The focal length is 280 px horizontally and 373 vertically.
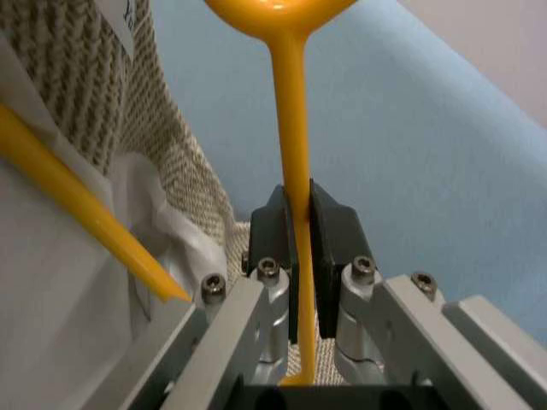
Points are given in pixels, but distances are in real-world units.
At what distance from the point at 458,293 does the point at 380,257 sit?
138 mm

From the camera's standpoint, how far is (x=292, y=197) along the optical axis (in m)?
0.127

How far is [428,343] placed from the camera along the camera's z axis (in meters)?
0.061

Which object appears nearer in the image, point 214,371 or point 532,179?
point 214,371

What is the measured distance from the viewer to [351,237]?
0.342 ft

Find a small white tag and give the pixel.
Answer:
(118, 14)

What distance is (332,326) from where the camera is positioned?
0.325 feet

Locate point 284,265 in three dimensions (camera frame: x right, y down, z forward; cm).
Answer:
(0.5, 1.5, 9.4)

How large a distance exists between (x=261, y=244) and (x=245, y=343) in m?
0.038

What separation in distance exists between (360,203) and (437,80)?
18.7 cm

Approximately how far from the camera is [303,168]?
0.120 m

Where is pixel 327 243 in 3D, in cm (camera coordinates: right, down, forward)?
(2.1, 1.0, 10.2)

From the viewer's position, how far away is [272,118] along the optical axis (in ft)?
1.629

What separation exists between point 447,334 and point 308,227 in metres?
0.075

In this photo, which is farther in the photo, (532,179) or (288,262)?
(532,179)

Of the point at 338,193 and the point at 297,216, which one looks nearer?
the point at 297,216

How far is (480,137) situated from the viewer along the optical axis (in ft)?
1.357

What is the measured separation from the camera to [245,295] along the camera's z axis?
0.253 feet
